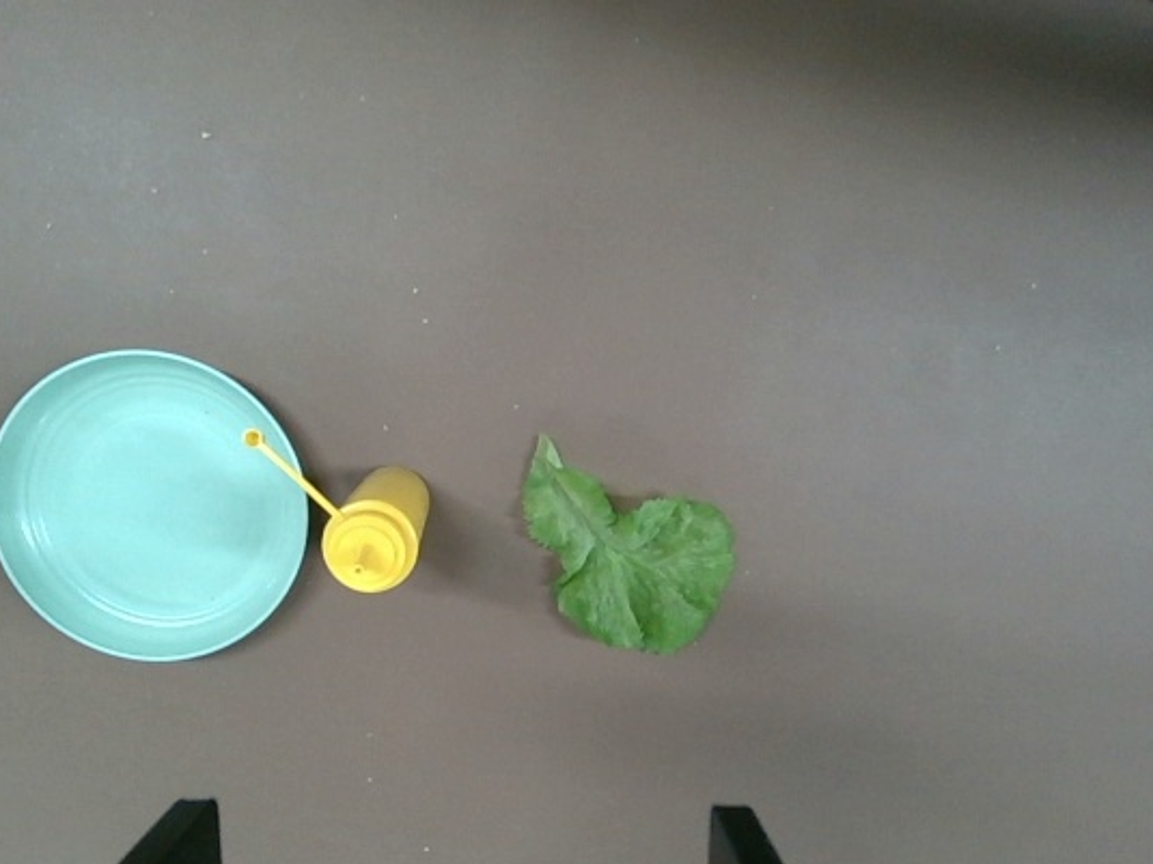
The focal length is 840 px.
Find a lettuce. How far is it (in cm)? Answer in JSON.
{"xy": [634, 561], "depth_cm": 56.0}
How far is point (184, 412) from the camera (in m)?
0.531
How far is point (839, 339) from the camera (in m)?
0.553
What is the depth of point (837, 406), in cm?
56.2
